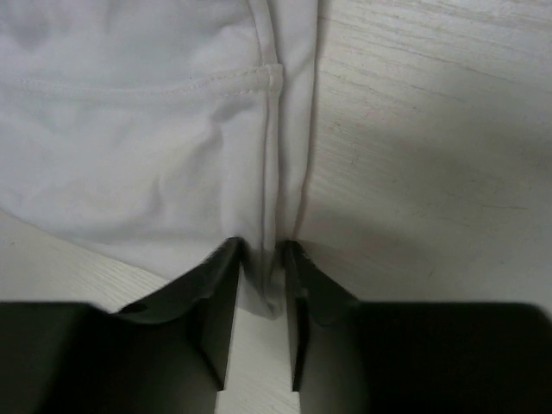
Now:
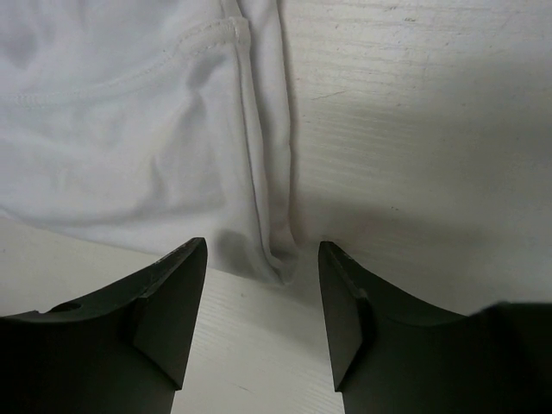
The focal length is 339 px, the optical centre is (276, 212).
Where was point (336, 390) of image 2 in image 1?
on the gripper
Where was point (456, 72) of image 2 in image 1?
out of view
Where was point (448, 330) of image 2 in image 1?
on the gripper
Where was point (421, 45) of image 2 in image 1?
out of view
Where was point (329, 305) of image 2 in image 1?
on the gripper
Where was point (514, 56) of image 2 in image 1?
out of view
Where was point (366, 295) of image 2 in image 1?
on the gripper
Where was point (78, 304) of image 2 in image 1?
on the gripper
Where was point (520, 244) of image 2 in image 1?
out of view
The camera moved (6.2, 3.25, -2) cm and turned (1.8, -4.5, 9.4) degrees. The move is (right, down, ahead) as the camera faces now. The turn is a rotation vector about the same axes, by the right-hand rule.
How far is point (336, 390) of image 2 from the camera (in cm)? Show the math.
In image 1: it moves with the camera, so can't triangulate
Estimated depth ≈ 10.8 cm
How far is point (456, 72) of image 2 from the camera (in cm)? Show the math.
In image 1: out of view, so can't triangulate
Estimated depth ≈ 10.9 cm
